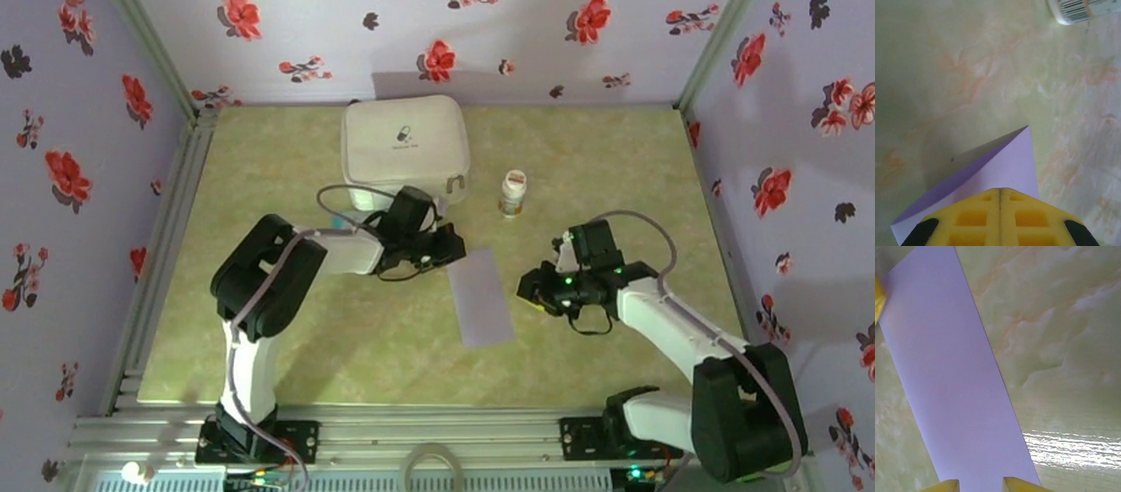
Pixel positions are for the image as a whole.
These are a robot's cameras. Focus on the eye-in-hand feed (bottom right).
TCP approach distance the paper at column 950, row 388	98 mm
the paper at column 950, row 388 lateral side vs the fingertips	Left
